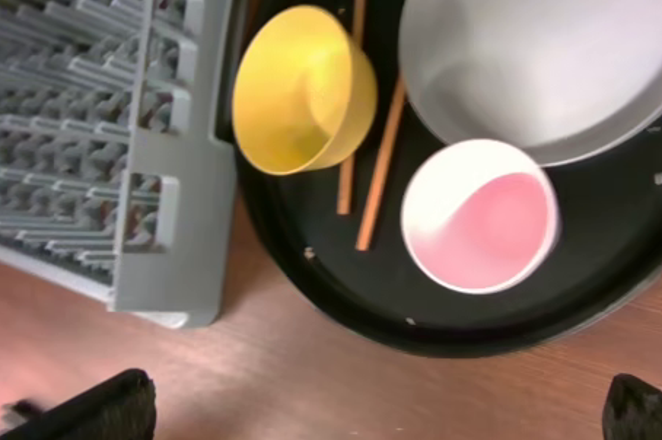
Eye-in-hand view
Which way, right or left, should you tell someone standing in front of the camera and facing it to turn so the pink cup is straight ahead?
Left.
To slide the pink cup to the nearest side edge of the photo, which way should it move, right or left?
Right.
